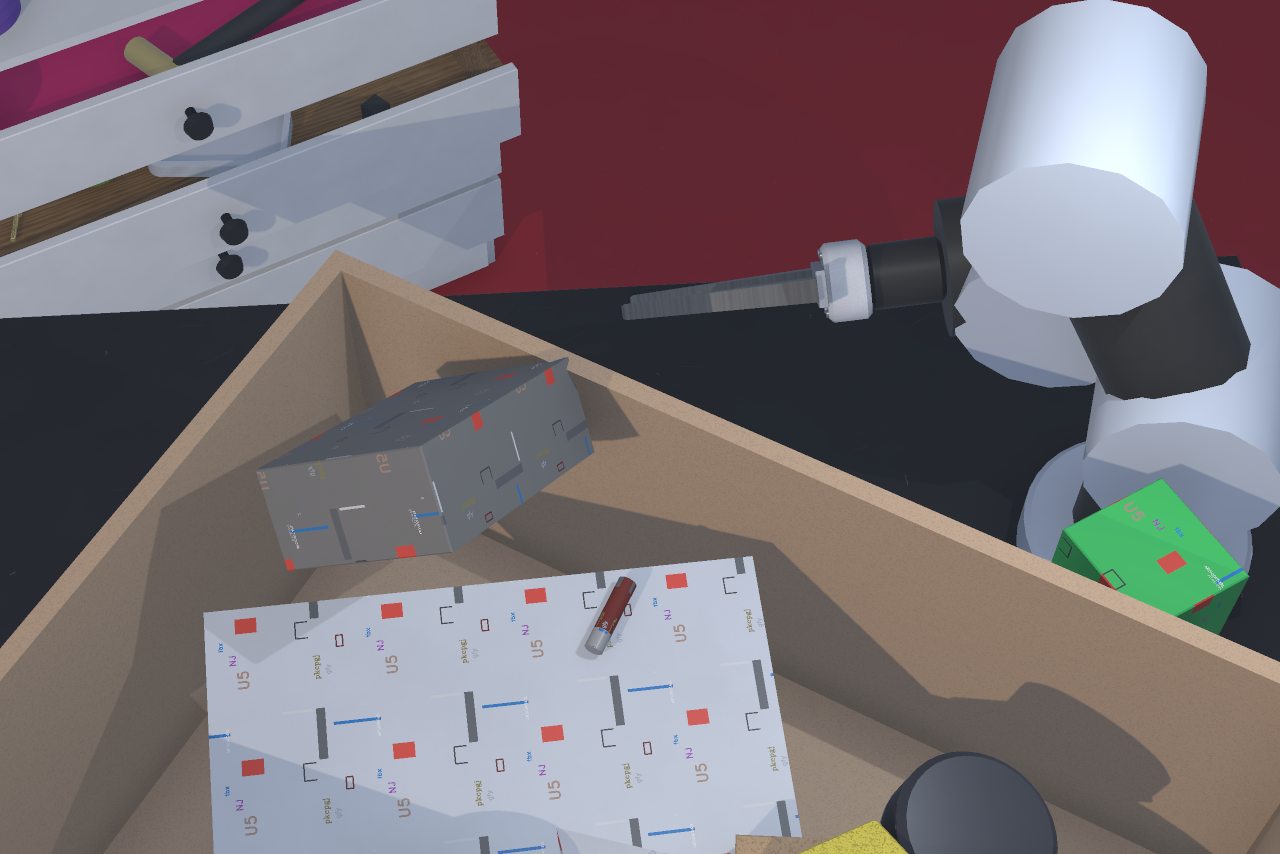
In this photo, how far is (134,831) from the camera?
1102 millimetres

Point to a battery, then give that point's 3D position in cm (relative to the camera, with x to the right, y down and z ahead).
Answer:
(610,615), at (-1.6, 10.0, 101.0)

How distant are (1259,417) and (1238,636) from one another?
0.22m

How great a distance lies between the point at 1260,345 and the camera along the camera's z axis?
3.461ft

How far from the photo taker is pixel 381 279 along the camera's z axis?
1066 mm

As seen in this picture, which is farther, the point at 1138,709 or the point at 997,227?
the point at 1138,709

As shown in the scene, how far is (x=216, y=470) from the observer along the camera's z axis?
1.03m

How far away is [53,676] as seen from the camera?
3.150ft

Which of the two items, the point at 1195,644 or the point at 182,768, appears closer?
the point at 1195,644

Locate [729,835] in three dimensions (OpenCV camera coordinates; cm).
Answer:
(4.6, 21.0, 97.3)

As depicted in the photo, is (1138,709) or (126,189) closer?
(1138,709)

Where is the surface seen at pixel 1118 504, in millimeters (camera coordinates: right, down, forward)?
(257, 42, 1016)

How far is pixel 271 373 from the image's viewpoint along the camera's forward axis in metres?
1.04

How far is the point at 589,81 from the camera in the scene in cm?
245.4

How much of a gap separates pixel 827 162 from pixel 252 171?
847mm

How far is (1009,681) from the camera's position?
1.04 m

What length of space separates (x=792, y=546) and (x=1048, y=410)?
0.32 meters

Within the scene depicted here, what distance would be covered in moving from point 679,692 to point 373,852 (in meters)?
0.18
